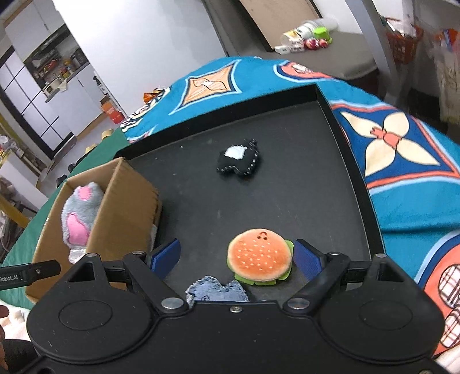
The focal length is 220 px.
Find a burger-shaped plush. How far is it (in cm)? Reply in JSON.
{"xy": [259, 256], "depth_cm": 17.6}
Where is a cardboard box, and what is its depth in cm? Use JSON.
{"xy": [130, 208], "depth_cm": 21.7}
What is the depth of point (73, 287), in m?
0.053
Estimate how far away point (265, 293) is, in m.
0.182
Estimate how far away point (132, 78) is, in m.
1.232
